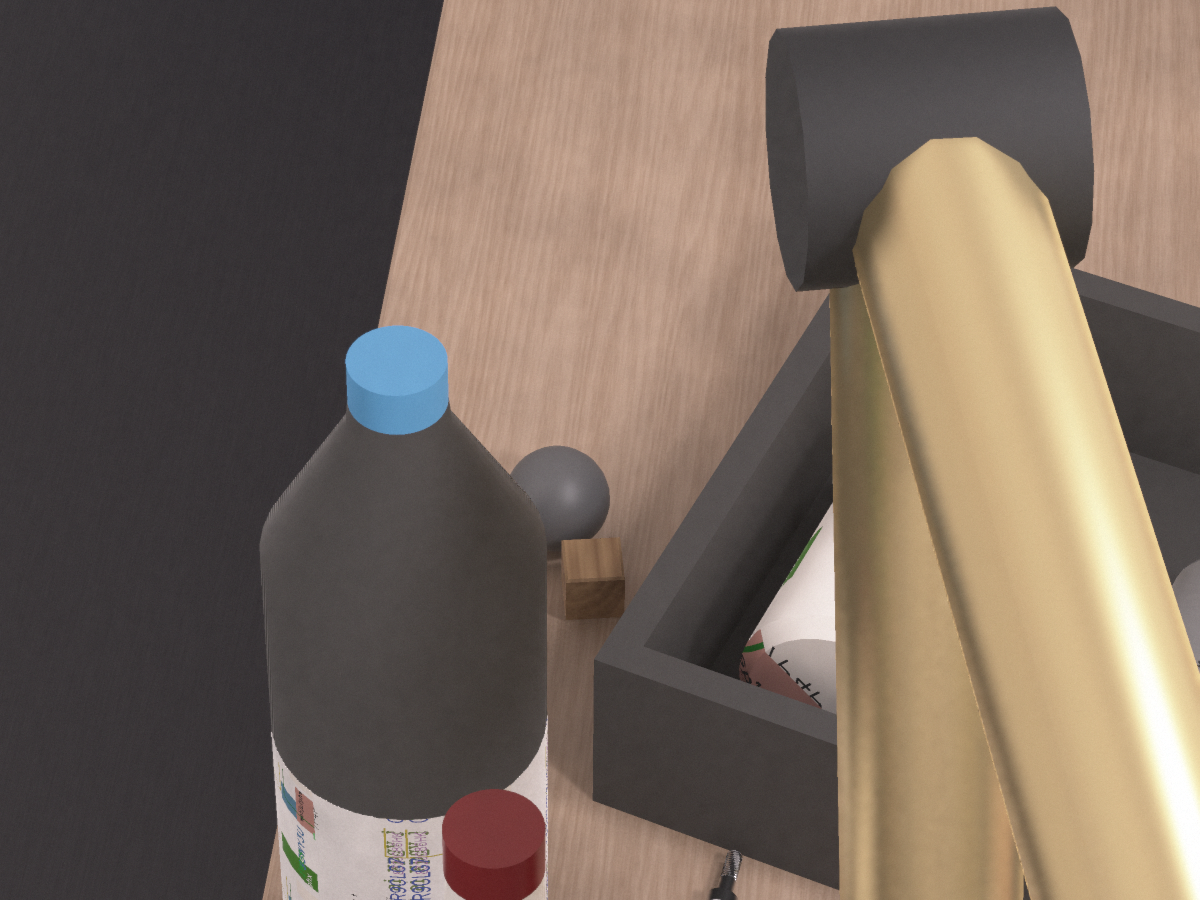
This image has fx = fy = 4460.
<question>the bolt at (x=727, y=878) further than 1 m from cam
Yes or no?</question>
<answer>yes</answer>
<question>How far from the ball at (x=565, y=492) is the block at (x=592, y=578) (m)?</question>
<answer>The distance is about 0.04 m.</answer>
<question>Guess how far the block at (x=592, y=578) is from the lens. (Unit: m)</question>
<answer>Estimated at 1.65 m.</answer>
